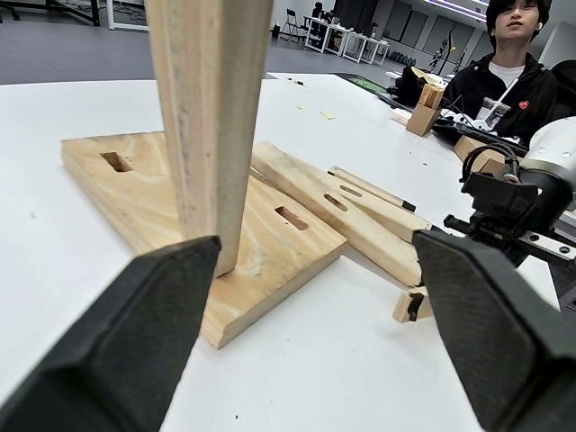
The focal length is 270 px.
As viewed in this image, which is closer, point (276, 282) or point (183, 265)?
point (183, 265)

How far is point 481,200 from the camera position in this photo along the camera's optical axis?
209mm

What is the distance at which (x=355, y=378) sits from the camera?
187 millimetres

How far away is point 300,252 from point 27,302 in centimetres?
18.0

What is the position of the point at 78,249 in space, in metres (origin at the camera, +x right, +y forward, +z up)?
(-0.170, 0.207, -0.015)

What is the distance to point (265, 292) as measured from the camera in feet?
0.601

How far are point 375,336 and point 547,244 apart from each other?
5.93 inches

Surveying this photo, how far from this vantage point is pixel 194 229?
149 millimetres

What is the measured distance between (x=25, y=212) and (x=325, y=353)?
0.850ft

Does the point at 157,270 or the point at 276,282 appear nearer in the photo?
the point at 157,270

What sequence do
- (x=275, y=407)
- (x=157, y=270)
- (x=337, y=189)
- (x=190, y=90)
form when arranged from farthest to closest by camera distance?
(x=337, y=189) > (x=275, y=407) > (x=190, y=90) > (x=157, y=270)

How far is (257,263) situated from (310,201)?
0.390 ft

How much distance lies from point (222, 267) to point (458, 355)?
138mm

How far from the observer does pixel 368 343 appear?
0.212 meters

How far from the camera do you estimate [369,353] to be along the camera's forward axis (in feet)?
0.672

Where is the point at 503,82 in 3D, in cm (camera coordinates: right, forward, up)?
(70.5, 95.5, 52.0)

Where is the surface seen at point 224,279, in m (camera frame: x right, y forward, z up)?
(-0.052, 0.180, -0.033)

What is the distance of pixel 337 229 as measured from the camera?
288 millimetres

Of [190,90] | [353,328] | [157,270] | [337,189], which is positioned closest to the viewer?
[157,270]

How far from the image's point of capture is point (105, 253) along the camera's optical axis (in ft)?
0.697

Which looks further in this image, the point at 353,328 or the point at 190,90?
the point at 353,328

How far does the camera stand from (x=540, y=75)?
36.36 inches

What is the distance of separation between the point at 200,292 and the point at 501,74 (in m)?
1.267
